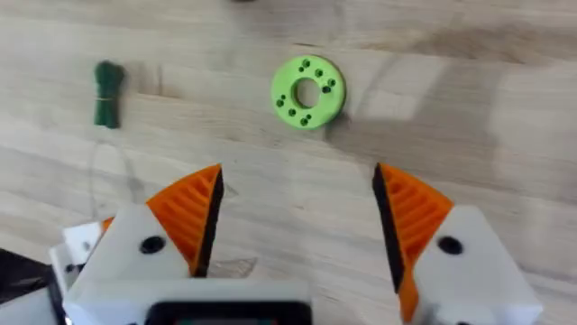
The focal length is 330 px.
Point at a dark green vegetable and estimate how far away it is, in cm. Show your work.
Location: (107, 93)
Edges: (109, 127), (110, 61)
Size in pixels = √((110 − 109)² + (127 − 61)²) = 66 px
Actual size ≈ 9.8 cm
Depth = focal length × actual size ÷ size in pixels = 330 × 9.8 ÷ 66 = 49.0 cm
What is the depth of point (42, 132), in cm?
57.0
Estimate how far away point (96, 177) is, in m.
0.554
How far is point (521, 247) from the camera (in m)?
0.377
